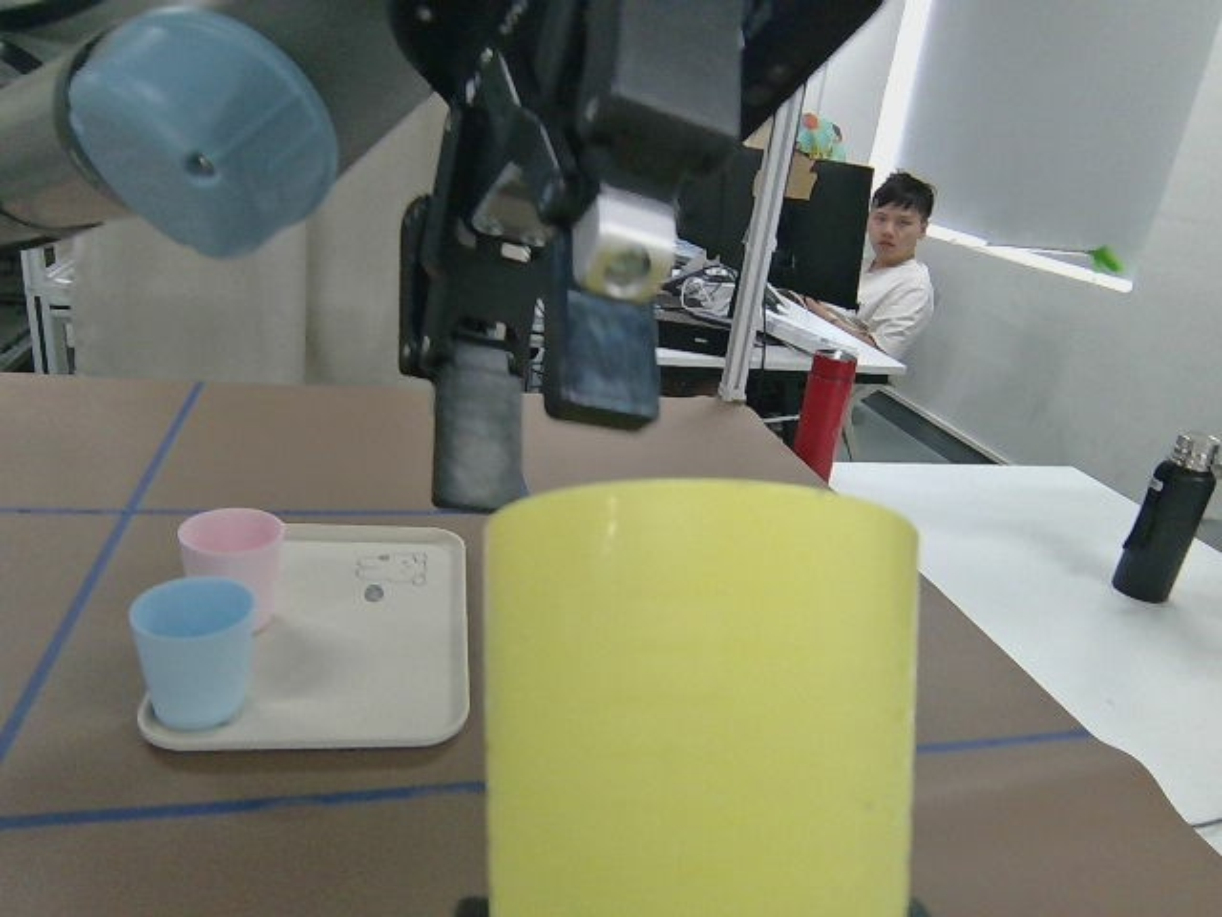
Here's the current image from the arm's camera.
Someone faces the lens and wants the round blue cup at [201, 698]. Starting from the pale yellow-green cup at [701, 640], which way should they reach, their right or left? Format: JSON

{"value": "right"}

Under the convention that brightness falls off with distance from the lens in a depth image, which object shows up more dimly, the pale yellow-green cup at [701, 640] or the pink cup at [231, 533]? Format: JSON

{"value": "the pink cup"}

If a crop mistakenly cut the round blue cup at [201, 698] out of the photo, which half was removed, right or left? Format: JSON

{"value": "left"}

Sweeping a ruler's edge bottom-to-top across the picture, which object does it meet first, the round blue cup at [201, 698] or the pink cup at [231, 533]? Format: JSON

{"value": "the round blue cup"}

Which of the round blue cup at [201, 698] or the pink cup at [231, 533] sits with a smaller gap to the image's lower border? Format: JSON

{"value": "the round blue cup"}

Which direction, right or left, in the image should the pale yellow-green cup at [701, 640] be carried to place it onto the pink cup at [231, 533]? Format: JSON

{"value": "left"}

